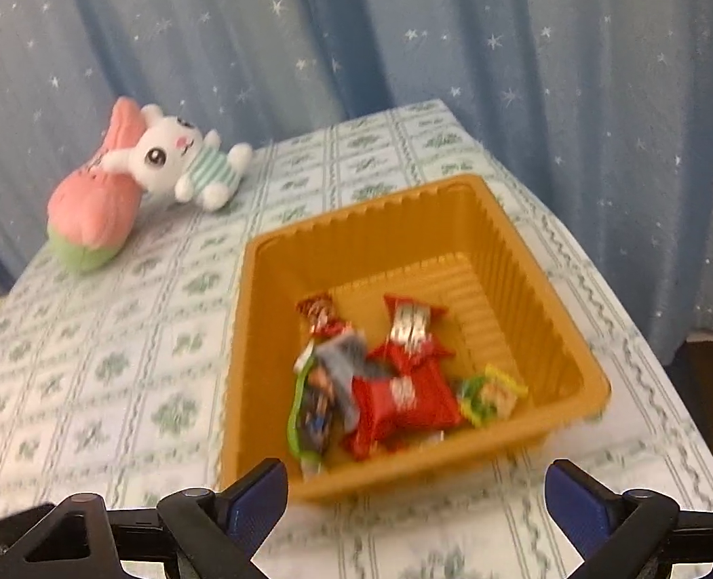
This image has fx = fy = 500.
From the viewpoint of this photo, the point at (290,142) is 82.4 cm away.
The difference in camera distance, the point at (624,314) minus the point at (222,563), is 27.5 cm.
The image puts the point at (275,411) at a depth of 32.8 cm.
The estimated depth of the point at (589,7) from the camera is 66.7 cm.
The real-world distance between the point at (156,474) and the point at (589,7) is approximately 85.5 cm.
